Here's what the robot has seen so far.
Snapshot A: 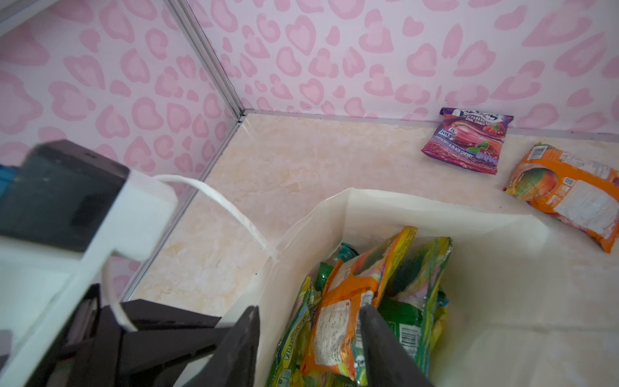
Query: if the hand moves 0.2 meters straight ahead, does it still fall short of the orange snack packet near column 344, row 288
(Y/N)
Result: N.
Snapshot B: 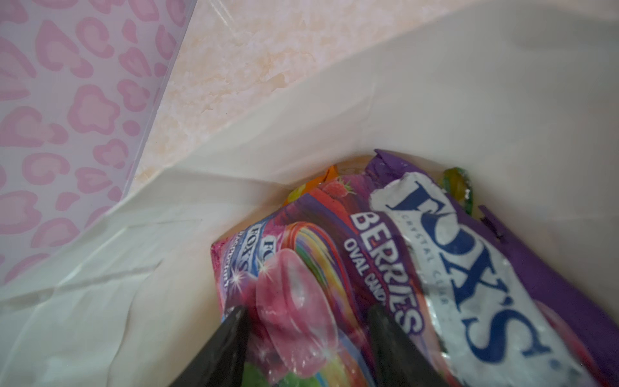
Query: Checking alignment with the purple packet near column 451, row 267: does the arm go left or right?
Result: right
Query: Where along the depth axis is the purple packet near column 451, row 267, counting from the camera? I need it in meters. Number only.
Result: 0.086
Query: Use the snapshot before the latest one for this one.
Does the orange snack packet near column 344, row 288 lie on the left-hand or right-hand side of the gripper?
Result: right
